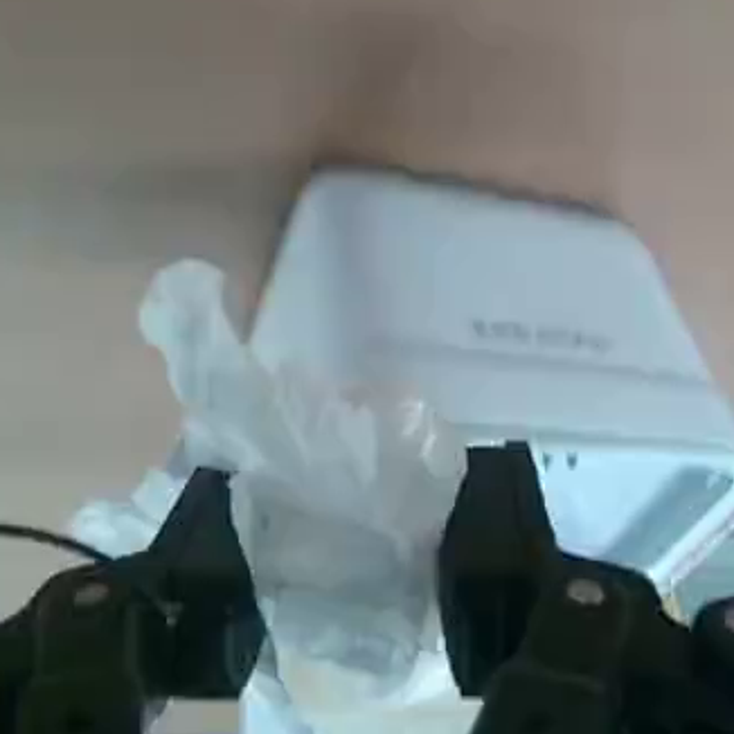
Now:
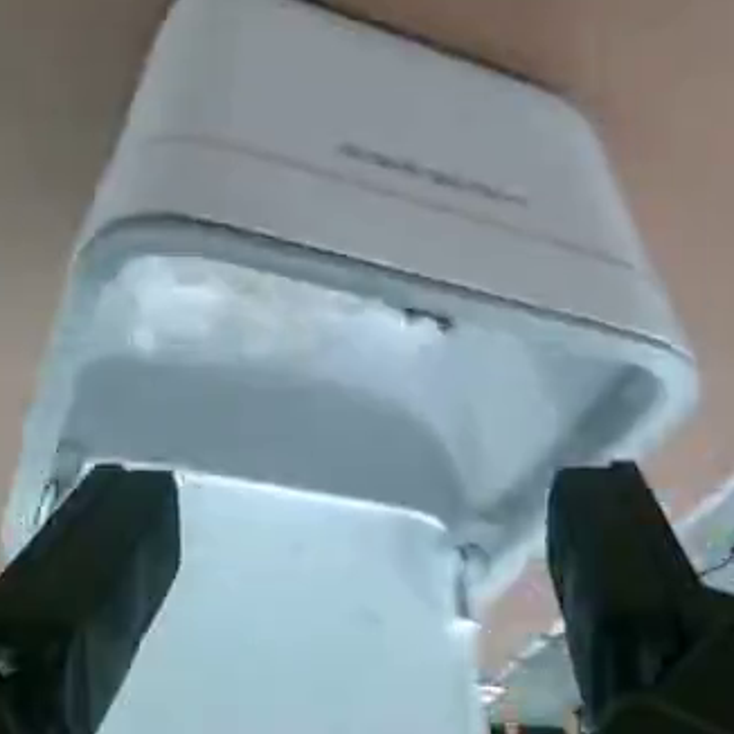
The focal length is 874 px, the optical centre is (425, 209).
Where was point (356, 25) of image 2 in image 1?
[447, 192]
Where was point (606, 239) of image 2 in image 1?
[674, 360]
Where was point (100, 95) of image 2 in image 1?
[233, 260]
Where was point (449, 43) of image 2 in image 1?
[518, 189]
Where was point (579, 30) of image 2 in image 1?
[624, 167]
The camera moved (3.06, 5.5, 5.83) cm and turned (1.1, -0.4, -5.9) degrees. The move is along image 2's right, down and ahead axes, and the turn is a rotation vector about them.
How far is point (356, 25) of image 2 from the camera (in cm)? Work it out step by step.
Match in image 1: (447, 192)
Lens distortion: small
Corrected for the turn = (447, 192) rotated by (-1.1, 0.4, 5.9) degrees = (454, 211)
Disparity in y = 211 - 25 = 186 px
Pixels from centre = 211 - 209 = 2 px
Depth = (focal length * move down - pixels from centre * move ahead) / disparity = (874 * 5.5 - 2 * 5.83) / 186 = (4807 - 11.66) / 186 = 4795.34 / 186 = 25.8 cm
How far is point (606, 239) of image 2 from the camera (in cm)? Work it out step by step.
Match in image 1: (674, 360)
Lens distortion: small
Corrected for the turn = (674, 360) rotated by (-1.1, 0.4, 5.9) degrees = (664, 403)
Disparity in y = 403 - 239 = 164 px
Pixels from centre = 403 - 209 = 194 px
Depth = (focal length * move down - pixels from centre * move ahead) / disparity = (874 * 5.5 - 194 * 5.83) / 164 = (4807 - 1131.02) / 164 = 3675.98 / 164 = 22.4 cm
